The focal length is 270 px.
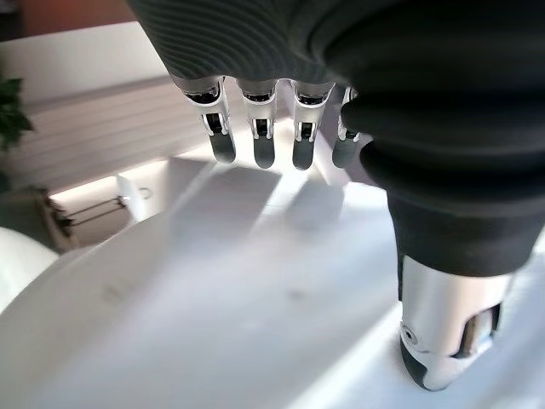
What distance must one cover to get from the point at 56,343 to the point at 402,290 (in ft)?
0.60

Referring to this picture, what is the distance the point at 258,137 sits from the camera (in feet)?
0.56

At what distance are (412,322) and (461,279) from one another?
0.127 ft

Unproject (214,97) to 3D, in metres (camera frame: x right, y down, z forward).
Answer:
(-0.030, -0.054, 0.120)

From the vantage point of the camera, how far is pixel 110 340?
0.496 feet

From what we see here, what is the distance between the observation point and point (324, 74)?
72mm

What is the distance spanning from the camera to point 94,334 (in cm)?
15.3

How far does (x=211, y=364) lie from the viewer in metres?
0.14

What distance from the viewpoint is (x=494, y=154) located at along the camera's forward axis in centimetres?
4.3

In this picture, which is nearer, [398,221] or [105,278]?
[398,221]

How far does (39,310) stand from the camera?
6.26 inches

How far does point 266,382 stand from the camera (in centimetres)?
14.0

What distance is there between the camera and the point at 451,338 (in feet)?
0.25

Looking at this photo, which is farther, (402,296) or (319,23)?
(402,296)

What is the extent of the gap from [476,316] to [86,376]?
179mm

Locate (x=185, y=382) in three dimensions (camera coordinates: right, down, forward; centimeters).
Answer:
(-5.0, 8.7, 14.0)

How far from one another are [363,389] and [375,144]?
13.1 centimetres

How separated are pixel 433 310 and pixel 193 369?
127 millimetres

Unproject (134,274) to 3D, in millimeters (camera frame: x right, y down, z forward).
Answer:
(-98, 38, 178)

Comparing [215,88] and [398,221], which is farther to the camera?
[215,88]

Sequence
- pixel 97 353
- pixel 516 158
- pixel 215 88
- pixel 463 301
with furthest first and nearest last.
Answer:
pixel 97 353 > pixel 215 88 > pixel 463 301 > pixel 516 158

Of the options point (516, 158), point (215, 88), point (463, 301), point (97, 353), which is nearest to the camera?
point (516, 158)

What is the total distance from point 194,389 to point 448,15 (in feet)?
0.56
